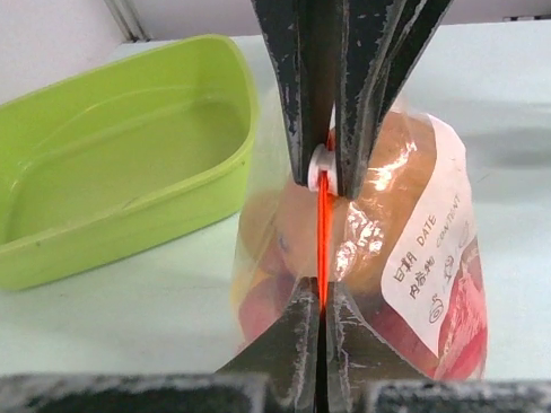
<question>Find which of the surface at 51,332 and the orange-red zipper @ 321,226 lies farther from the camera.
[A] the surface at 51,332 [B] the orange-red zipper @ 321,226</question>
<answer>A</answer>
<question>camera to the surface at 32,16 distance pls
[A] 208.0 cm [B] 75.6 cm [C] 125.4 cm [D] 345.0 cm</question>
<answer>B</answer>
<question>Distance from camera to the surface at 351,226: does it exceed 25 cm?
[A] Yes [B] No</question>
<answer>B</answer>
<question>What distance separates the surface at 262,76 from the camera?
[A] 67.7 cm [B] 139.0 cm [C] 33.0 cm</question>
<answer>A</answer>
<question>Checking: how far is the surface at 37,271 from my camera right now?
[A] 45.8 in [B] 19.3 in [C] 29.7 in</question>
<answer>B</answer>
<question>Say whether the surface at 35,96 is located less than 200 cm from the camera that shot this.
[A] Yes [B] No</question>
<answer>A</answer>
